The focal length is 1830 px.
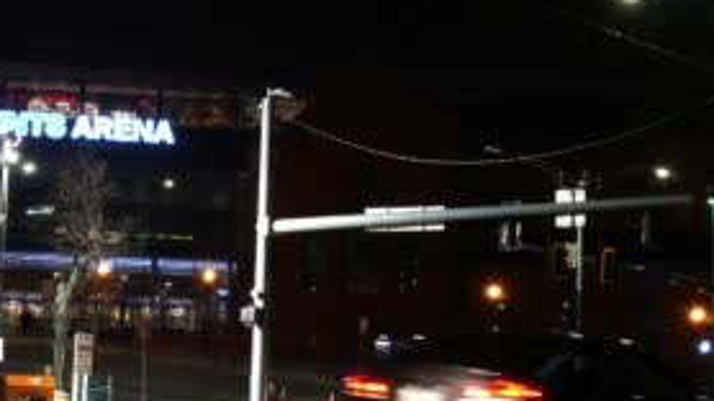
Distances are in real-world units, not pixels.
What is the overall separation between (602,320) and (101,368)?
20000 mm

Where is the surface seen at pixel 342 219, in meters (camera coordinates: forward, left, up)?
(36.03, 0.28, -0.38)

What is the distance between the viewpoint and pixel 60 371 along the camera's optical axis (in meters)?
48.8

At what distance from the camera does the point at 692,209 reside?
80875 mm

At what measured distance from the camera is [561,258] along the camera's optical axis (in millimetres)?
42632

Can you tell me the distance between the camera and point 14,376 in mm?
41691

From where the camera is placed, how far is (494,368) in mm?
13555

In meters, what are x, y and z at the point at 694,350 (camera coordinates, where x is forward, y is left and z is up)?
(68.75, -12.35, -5.50)

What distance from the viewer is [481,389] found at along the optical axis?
525 inches

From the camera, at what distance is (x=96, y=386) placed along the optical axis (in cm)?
4638

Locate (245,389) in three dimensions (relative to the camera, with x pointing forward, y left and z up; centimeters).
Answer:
(6481, 396, -668)

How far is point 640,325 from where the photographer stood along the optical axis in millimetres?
72236

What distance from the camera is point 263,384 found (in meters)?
41.7

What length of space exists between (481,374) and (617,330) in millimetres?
61310
